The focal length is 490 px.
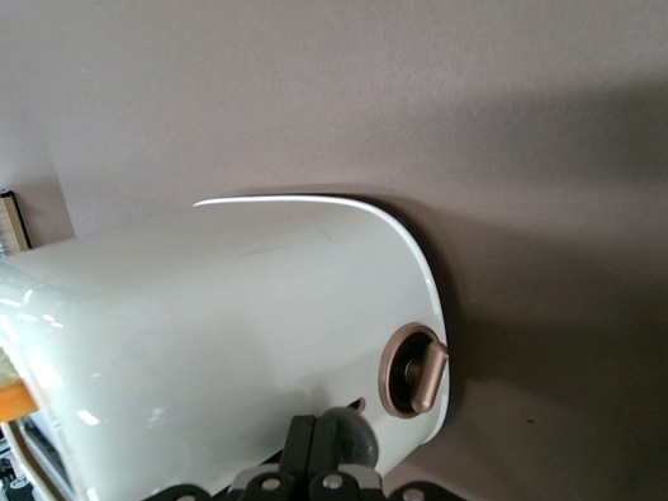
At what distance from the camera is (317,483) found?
0.107m

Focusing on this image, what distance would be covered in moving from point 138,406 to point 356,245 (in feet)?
0.336

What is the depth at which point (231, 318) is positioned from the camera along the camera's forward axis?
0.158 meters

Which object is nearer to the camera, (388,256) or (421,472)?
(388,256)

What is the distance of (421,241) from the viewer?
0.763ft

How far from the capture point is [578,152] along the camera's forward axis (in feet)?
0.562

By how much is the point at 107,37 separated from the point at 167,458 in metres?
0.387

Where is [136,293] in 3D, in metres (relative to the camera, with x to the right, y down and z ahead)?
(-0.063, 0.014, 0.158)

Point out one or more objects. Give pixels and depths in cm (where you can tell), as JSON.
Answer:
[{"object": "grey toaster button", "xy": [358, 405]}, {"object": "bronze dial", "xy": [415, 370], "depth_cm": 19.7}]

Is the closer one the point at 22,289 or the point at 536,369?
the point at 22,289

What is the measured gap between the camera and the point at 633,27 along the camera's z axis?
0.493 ft

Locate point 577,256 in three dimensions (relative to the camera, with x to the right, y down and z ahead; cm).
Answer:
(9.2, 0.2, 18.1)

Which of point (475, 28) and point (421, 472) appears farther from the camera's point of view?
point (421, 472)

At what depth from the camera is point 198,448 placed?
143 millimetres

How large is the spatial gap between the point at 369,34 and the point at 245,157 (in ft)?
0.413

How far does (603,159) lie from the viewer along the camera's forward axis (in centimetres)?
16.6

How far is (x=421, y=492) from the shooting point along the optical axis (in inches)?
3.95

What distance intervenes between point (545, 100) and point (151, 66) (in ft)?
0.998
